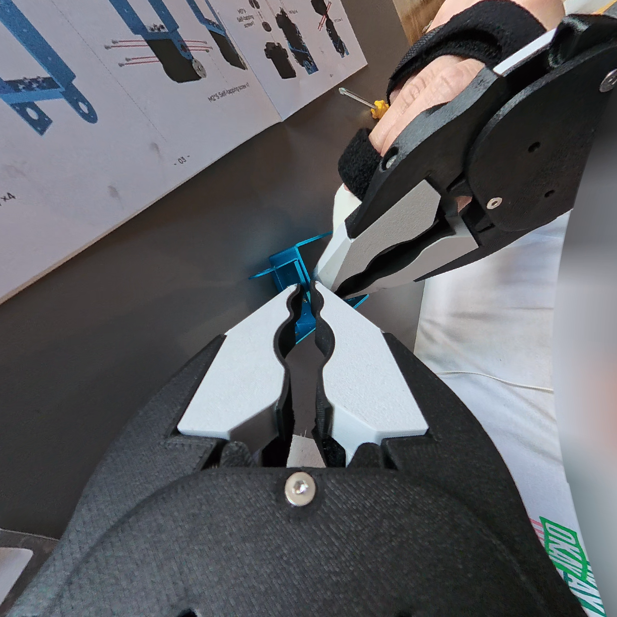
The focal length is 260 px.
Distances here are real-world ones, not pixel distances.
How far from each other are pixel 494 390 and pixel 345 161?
22.8cm

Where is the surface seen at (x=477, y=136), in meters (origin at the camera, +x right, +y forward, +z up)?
(0.060, 0.092, 0.061)

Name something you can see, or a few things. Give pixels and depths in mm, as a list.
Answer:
- blue metal bracket (288,267): 158 mm
- dark table (140,300): 113 mm
- yellow-handled screwdriver (362,100): 280 mm
- instruction sheet (140,110): 117 mm

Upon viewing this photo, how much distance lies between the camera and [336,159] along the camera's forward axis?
236 millimetres

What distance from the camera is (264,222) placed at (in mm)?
167

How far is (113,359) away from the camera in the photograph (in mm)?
104

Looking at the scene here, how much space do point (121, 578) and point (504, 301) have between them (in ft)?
1.043

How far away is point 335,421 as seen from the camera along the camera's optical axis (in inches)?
2.76

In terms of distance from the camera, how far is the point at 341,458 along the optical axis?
16.9cm

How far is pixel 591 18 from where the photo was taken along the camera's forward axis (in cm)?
7.1

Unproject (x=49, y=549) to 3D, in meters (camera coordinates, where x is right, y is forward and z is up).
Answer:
(-0.084, 0.084, -0.078)

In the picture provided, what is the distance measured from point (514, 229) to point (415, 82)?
0.083 meters

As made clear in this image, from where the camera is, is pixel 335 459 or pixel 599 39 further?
pixel 335 459

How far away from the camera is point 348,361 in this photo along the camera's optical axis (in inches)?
3.31

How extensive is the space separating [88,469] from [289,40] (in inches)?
11.87

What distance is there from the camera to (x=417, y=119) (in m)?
0.098

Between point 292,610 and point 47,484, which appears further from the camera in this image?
point 47,484
